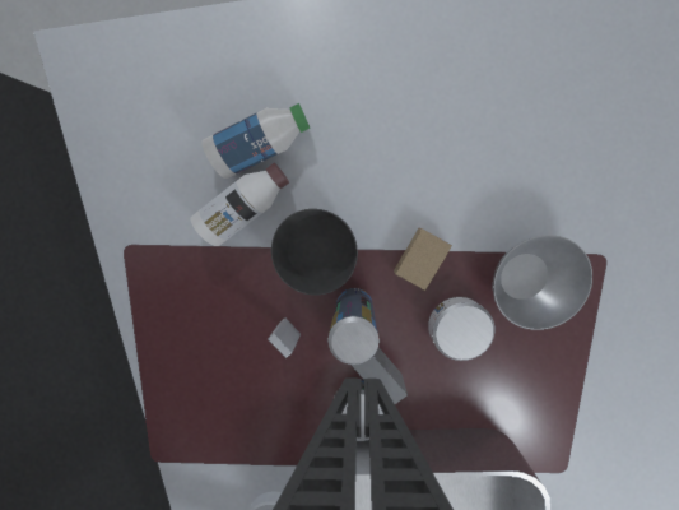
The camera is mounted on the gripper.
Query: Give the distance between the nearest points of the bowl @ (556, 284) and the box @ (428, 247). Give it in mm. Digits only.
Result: 62
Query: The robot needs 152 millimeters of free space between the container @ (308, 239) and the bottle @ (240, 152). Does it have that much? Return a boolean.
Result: false
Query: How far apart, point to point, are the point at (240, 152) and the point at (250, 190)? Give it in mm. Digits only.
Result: 45
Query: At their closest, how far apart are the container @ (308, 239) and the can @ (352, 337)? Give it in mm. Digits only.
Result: 17
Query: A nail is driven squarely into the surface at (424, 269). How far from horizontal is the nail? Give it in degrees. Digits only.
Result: 90
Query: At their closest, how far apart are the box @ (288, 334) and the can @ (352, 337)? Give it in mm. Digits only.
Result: 66
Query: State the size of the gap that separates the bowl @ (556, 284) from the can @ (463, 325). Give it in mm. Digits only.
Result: 14
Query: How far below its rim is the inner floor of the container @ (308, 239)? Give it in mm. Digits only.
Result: 53
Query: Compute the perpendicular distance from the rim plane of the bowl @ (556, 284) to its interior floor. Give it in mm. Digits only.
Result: 44
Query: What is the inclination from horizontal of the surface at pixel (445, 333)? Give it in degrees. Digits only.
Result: 0
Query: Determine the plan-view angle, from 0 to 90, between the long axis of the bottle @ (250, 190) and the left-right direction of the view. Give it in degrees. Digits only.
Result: 36
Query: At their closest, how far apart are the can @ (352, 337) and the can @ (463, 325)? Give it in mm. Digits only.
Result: 84
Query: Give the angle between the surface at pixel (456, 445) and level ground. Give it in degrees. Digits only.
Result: 90
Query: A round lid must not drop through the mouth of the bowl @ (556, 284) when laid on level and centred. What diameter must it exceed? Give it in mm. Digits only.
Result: 121
